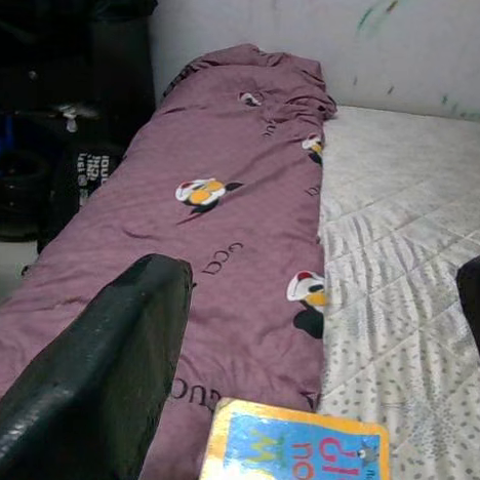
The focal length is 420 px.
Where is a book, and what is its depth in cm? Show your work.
Pixel: (294, 462)
Endpoints: (207, 446), (388, 446)
Span in pixels = 388 - 207 = 181 px
Real span ~ 18.1 cm
Depth = focal length * real span / span in pixels = 420 * 18.1 / 181 = 42.0 cm
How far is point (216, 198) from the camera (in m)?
0.784
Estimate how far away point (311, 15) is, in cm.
124.5
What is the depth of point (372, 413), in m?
0.478
